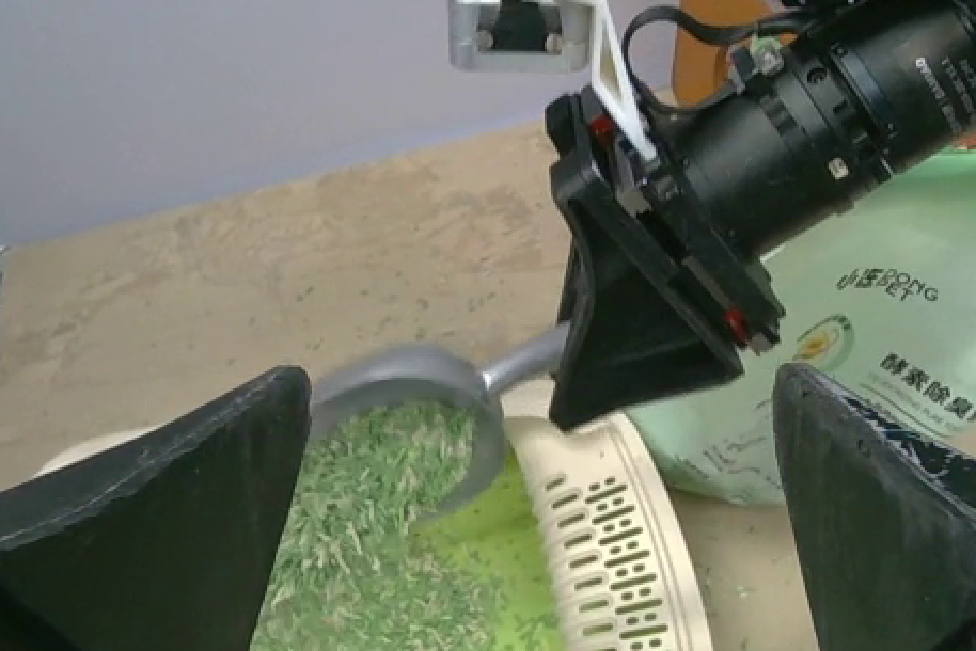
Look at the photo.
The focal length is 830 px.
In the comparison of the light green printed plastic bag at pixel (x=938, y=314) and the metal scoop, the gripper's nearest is the metal scoop.
